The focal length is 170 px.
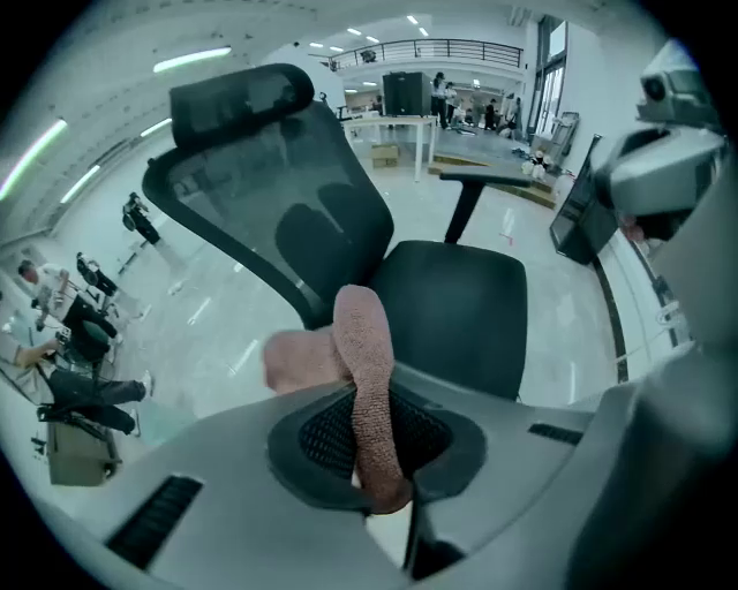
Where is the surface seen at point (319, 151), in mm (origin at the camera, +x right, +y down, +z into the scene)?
(-136, -395, 392)

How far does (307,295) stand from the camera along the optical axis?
405 mm

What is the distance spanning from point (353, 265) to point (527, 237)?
1787 mm

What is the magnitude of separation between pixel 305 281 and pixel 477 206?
1998 millimetres

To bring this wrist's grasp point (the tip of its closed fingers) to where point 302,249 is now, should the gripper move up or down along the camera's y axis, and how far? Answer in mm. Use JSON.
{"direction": "up", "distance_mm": 160}

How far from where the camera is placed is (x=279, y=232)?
351mm

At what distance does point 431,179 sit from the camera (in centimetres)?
204.6

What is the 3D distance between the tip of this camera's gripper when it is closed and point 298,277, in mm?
340

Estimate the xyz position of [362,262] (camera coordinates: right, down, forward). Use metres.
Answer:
(-0.021, -0.101, 0.538)

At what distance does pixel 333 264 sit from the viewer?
456 mm

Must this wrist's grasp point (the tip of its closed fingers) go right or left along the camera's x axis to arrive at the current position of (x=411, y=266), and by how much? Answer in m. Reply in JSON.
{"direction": "right", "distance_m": 0.127}

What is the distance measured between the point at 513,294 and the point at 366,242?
18.58 inches

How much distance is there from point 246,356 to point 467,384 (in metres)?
1.20

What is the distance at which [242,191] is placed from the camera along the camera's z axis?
0.29m

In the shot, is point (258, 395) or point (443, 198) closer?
point (258, 395)

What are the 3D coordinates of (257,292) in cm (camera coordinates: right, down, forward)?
(-87.0, -1.7, 122.6)

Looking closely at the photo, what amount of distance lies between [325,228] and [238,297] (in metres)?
1.25

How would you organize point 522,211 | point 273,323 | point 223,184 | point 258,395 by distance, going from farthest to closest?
point 522,211 → point 273,323 → point 258,395 → point 223,184

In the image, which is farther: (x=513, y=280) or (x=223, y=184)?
(x=513, y=280)

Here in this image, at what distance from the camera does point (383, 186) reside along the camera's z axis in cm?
203.0

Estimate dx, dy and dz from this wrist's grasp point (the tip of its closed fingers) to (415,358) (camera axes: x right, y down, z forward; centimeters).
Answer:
(9.5, 9.1, 25.7)

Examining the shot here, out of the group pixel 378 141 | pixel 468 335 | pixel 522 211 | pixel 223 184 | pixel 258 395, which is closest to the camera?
pixel 223 184

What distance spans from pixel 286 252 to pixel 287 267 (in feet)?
0.11

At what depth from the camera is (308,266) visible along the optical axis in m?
0.40

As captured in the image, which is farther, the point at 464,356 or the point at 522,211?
the point at 522,211

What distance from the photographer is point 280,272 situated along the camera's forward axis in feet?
1.18

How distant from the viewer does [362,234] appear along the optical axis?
51.6 centimetres
